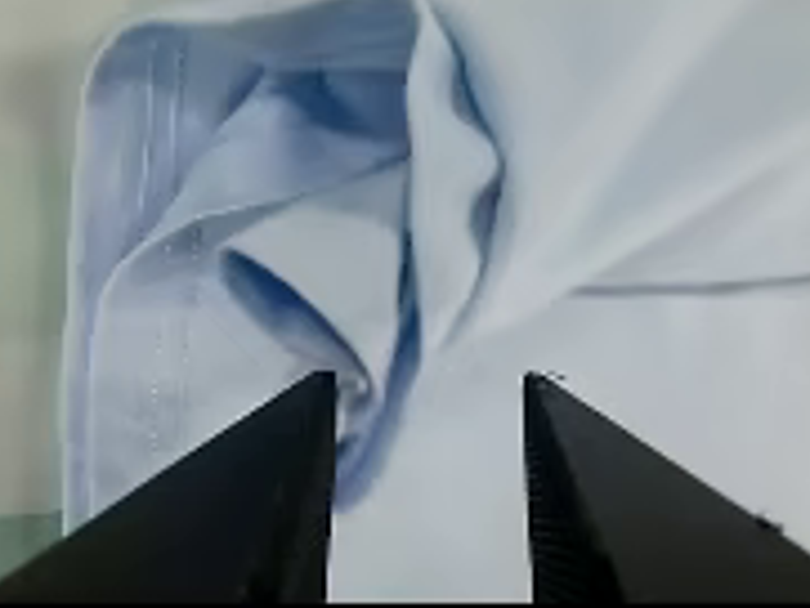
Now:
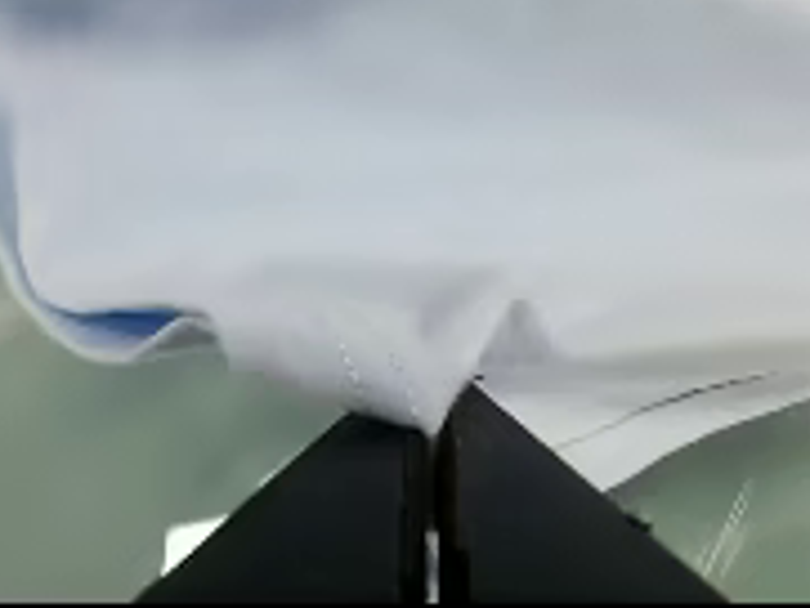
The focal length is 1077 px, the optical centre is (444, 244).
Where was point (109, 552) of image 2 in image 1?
out of view
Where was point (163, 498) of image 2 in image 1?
out of view
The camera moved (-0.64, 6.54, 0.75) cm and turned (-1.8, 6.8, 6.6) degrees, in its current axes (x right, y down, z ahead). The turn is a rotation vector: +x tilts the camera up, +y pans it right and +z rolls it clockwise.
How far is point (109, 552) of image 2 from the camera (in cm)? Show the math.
Match in image 1: out of view, so can't triangulate
Depth by eye ≈ 26.1 cm
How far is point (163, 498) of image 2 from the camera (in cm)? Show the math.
Match in image 1: out of view, so can't triangulate
Depth by eye ≈ 26.6 cm
